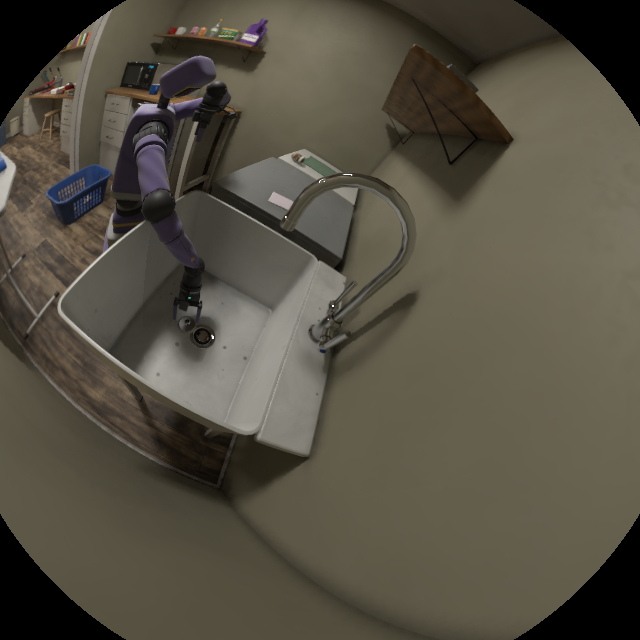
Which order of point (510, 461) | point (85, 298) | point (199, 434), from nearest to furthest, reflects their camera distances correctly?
point (510, 461) → point (85, 298) → point (199, 434)

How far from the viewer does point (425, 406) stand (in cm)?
23.7

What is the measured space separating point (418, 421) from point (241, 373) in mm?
604

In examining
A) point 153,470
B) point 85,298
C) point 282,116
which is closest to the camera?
point 85,298

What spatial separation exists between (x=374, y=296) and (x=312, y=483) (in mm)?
411

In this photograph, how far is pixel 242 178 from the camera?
0.753 meters

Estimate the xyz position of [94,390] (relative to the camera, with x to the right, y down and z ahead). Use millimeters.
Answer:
(-1147, 358, 693)

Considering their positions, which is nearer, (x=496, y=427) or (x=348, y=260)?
(x=496, y=427)

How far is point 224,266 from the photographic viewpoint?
0.784 meters

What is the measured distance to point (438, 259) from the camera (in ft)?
1.153

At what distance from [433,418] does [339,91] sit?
205.0cm

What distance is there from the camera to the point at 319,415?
443 mm

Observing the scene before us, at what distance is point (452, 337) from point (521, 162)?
14.18 inches

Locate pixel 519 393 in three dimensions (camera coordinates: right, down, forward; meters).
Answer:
(0.181, 0.067, 0.140)

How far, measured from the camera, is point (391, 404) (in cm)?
28.9

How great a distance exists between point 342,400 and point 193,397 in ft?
1.514

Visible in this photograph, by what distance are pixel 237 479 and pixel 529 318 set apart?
94.1cm

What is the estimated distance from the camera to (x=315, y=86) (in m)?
1.072

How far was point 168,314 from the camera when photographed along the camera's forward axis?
64.6 centimetres

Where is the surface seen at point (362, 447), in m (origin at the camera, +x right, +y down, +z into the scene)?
(0.062, 0.185, 0.287)

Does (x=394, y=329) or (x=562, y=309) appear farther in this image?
(x=394, y=329)

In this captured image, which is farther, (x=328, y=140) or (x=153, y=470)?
(x=328, y=140)

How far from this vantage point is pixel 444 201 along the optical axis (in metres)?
0.411
